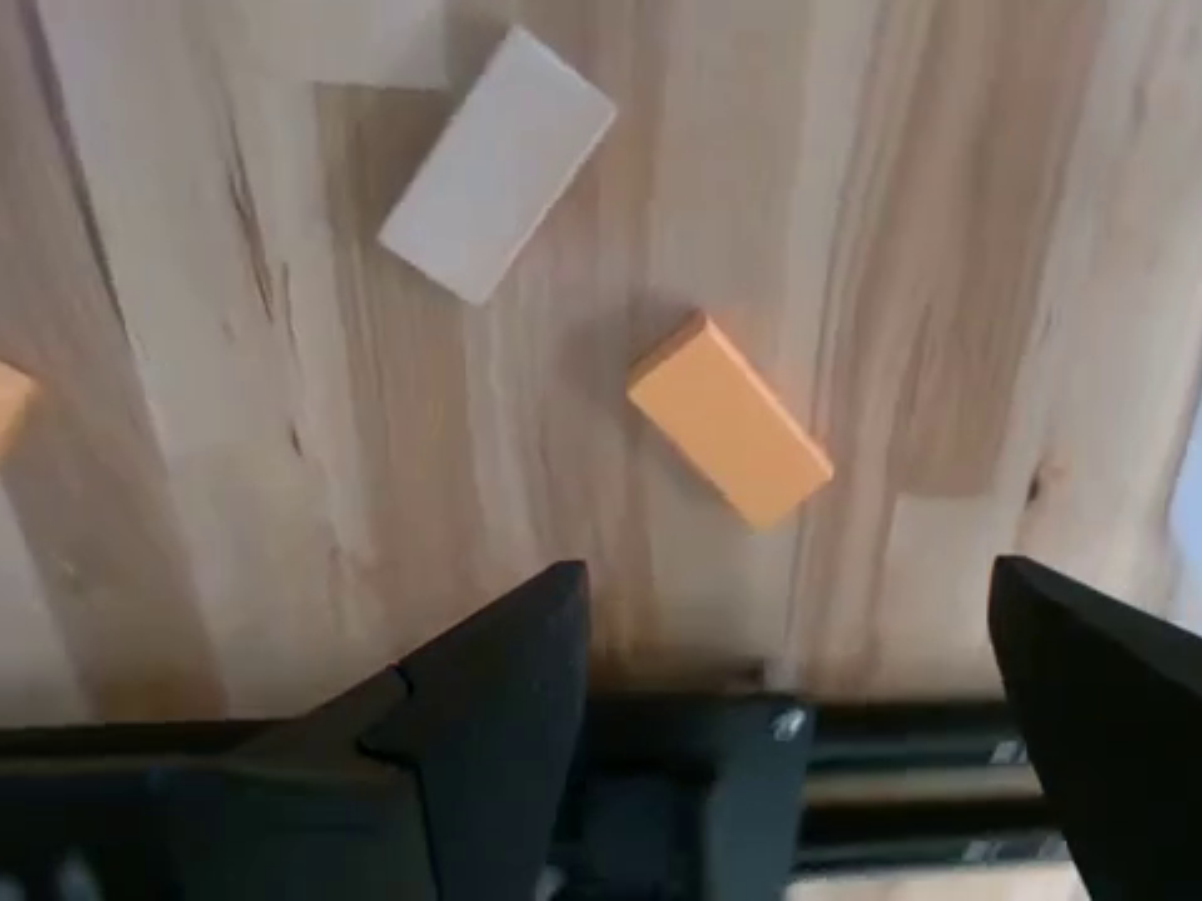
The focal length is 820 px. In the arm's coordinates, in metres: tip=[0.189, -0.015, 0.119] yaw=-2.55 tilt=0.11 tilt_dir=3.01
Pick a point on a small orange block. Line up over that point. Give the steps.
Small orange block: at (697, 389)
Going straight down, the gripper lands at: (720, 321)
Gap right in the picture: about -0.006 m
Gap up in the picture: about -0.019 m
Picture right, in the arm's axes = (cos(yaw), sin(yaw)) = (cos(-2.55), sin(-2.55)) = (-0.830, -0.558)
Picture up, in the arm's axes = (-sin(yaw), cos(yaw)) = (0.558, -0.830)
Move = gap right * picture right + gap up * picture up = -0.006 * (-0.830, -0.558) + (-0.019) * (0.558, -0.830) = (-0.006, 0.019) m
New position = tip + move = (0.189, -0.015) + (-0.006, 0.019) = (0.183, 0.004) m
Distance to move = sqrt((-0.006)^2 + 0.019^2) = 0.01992 m
Lined up before moving (within 0.02 m)? 0.01992 < 0.02, so yes
